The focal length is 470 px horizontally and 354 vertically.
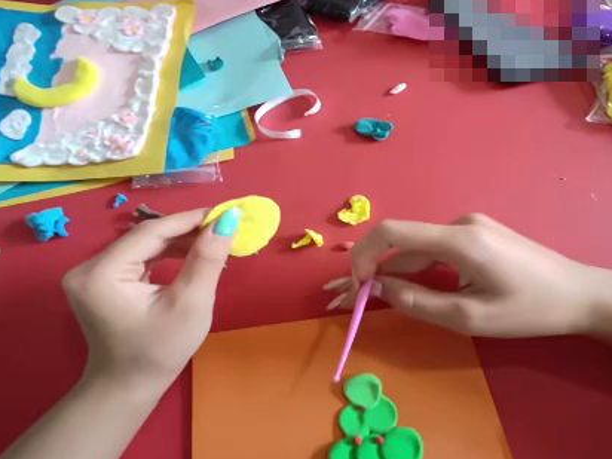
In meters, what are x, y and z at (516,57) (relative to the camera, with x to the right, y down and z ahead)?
(0.162, -0.174, 0.326)

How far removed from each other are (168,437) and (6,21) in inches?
16.77

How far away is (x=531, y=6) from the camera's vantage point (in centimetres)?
31.2

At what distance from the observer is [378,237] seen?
0.209 metres

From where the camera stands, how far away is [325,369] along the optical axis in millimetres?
264

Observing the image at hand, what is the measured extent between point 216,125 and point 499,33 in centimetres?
24.0

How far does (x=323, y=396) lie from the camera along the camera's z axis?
0.258m

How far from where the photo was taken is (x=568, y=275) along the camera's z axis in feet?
0.636

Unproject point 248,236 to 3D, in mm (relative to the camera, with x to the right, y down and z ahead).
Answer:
(-28, 4, 252)

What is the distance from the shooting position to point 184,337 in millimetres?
235

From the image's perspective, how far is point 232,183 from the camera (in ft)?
1.070

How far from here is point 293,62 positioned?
0.364 metres

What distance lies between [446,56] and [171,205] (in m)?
0.257

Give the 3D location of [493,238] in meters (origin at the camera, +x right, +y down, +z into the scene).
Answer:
(0.080, 0.005, 0.194)

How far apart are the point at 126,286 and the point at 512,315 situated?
0.167 metres

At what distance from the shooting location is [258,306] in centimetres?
28.4
